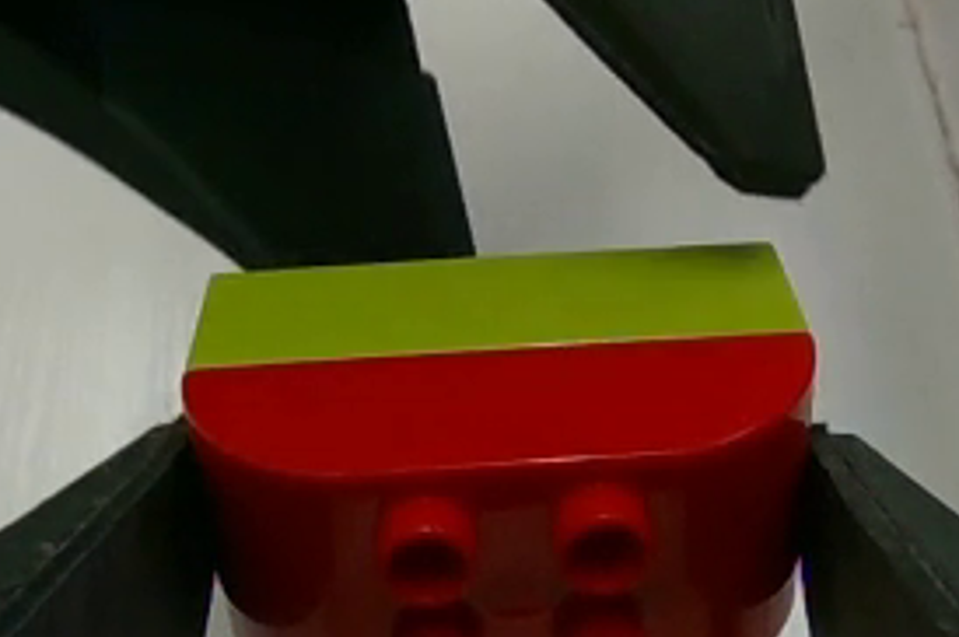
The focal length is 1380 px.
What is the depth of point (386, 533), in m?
0.124
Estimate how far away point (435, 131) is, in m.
0.218
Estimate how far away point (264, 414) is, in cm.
13.1
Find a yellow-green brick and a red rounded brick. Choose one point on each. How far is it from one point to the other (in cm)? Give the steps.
Yellow-green brick: at (495, 302), depth: about 14.4 cm
Red rounded brick: at (498, 537), depth: about 12.7 cm
Offset across the image: about 2.2 cm
Depth offset = 14.4 - 12.7 = 1.7 cm
Total distance = sqrt(offset across the image^2 + depth offset^2) = sqrt(2.2^2 + 1.7^2) = 2.8 cm
